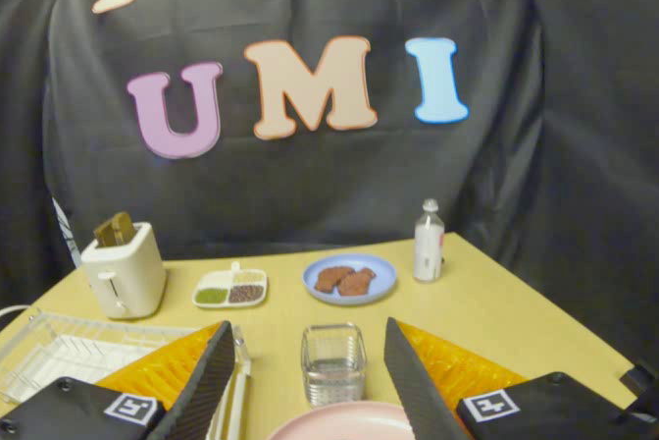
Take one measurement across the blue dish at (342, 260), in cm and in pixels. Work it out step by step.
Real size ≈ 19.9 cm
Edge pixels: (303, 279), (396, 279)
Apparent size = 396 - 303 = 93 px
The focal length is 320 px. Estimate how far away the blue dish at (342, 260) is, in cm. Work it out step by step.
Distance = focal length · real size / apparent size = 320 · 19.9 / 93 = 68.5 cm
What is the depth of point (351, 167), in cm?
91.1
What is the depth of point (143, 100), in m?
0.806
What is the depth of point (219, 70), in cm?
79.9
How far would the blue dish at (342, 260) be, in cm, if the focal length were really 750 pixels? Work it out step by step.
Distance = focal length · real size / apparent size = 750 · 19.9 / 93 = 160.5 cm
